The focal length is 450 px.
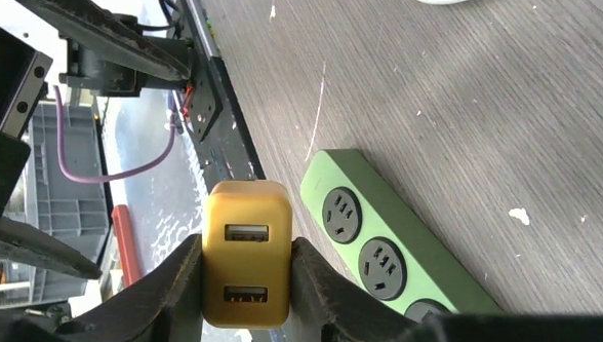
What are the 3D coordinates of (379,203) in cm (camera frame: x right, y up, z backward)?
(4.6, -2.0, -27.1)

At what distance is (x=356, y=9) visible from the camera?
316 millimetres

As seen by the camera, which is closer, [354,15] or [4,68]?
[4,68]

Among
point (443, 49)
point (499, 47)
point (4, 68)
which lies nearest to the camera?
point (4, 68)

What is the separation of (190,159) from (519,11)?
430 millimetres

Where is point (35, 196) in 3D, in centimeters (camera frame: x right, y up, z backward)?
(-66.1, -6.3, -103.5)

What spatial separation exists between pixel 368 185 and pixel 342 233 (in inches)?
1.36

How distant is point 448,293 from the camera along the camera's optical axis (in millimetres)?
227

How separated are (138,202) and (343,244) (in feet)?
1.97

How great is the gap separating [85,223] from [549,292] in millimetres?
1082

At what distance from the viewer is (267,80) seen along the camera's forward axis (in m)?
0.42

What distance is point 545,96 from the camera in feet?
0.71

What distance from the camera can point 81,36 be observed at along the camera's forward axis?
184mm

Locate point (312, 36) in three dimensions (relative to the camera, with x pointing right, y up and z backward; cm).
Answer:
(0.8, 10.6, -35.8)

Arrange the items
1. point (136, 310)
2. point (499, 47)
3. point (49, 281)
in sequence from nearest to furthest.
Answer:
point (136, 310) → point (499, 47) → point (49, 281)

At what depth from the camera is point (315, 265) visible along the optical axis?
11.1 cm

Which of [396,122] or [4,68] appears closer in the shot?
[4,68]

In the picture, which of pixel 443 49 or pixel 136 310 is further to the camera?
pixel 443 49

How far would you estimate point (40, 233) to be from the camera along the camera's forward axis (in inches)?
7.44

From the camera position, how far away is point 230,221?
122 millimetres

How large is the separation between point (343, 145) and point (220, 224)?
8.56 inches

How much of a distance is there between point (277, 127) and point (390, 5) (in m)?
0.15

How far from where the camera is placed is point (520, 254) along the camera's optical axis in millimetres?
224
